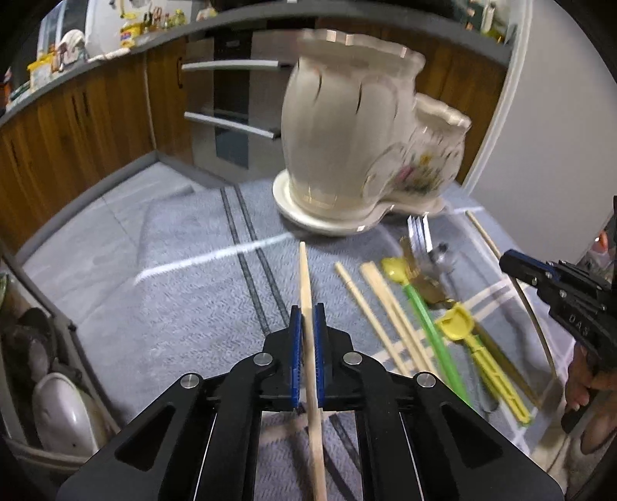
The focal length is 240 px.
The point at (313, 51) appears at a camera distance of 10 centimeters.
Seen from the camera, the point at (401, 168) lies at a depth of 16 centimeters.
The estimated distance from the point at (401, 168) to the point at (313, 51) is 10 centimeters.
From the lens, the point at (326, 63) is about 10 centimeters away.
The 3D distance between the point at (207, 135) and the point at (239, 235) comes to 85 centimeters.
